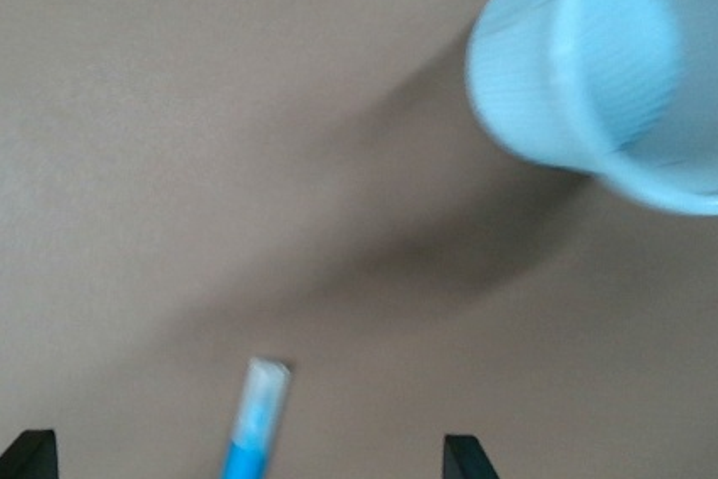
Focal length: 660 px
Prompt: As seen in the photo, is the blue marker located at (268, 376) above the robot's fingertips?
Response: yes

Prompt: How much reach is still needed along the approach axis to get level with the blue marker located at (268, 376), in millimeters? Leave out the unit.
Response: 102

